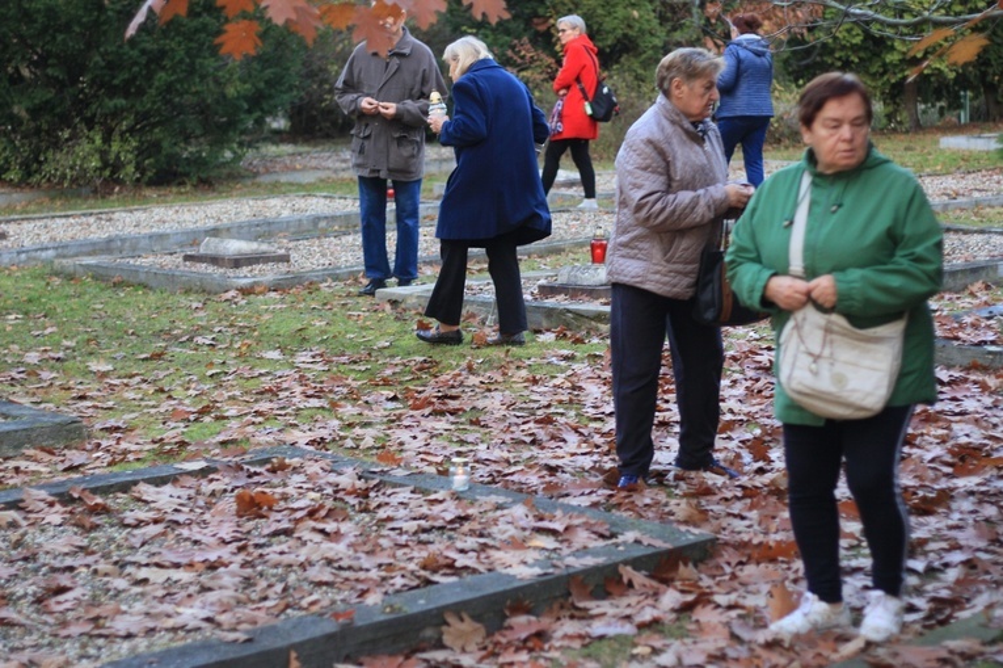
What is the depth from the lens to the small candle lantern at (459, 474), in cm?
563.3
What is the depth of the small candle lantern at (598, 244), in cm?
1070.3
